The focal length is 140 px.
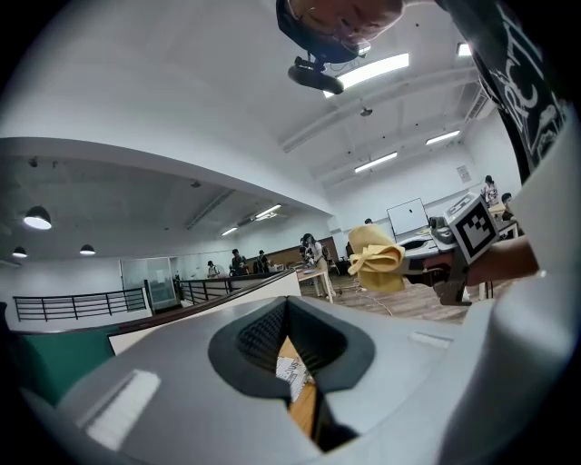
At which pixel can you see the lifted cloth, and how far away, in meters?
(377,259), 0.167 meters

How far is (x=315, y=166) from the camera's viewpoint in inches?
146.79

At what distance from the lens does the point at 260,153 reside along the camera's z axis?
194.6cm

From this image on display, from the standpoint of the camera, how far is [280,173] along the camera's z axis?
2.274 m

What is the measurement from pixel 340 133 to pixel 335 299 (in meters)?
3.772

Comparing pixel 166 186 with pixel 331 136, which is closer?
pixel 166 186

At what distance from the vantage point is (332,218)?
4.788 m

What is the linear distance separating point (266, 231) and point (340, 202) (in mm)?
2947

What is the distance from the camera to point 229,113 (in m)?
1.485

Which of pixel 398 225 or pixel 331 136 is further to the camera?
pixel 398 225

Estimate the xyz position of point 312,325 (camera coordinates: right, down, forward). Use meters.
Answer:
(0.013, 0.057, 0.073)

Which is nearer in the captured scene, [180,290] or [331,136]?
[331,136]

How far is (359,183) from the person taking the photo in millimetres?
4437

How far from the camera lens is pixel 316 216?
191.19 inches

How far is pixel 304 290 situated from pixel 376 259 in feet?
12.582

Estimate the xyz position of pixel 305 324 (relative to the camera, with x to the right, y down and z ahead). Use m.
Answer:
(0.009, 0.060, 0.079)

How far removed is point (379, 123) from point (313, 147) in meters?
1.787

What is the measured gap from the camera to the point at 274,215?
4.776 meters
